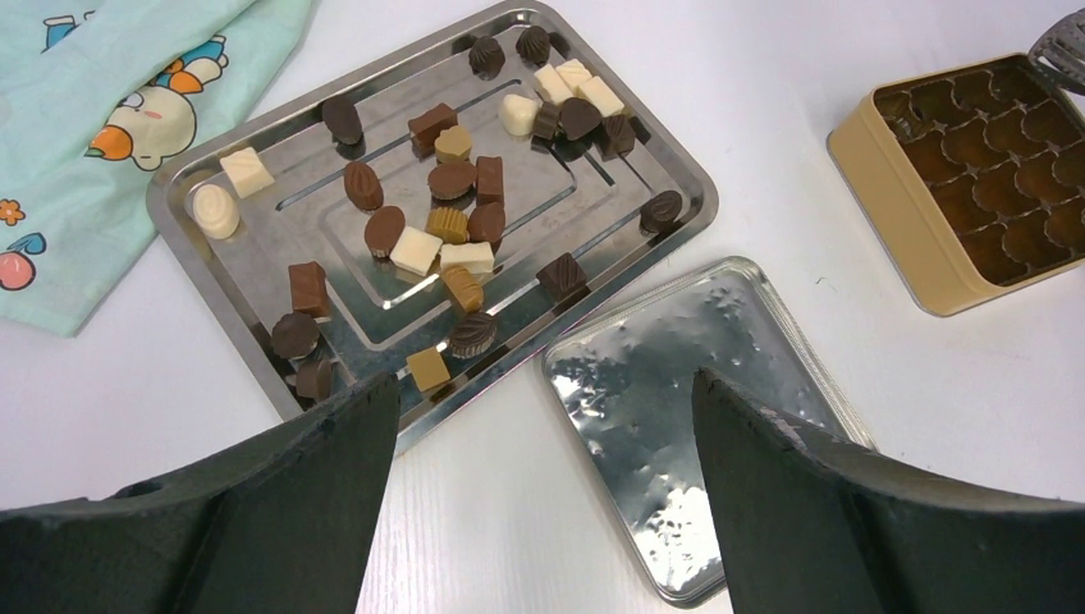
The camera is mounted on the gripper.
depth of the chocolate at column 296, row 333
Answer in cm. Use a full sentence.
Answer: Looking through the camera, the chocolate at column 296, row 333 is about 34.2 cm away.
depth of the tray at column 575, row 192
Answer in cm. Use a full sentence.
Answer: Looking through the camera, the tray at column 575, row 192 is about 42.2 cm away.
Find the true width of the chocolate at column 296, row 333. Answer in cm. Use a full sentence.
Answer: Side to side, the width of the chocolate at column 296, row 333 is about 2.8 cm.
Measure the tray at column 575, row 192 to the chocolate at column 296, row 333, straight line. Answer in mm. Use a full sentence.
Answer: Measured in 3D, the distance from the tray at column 575, row 192 to the chocolate at column 296, row 333 is 220 mm.
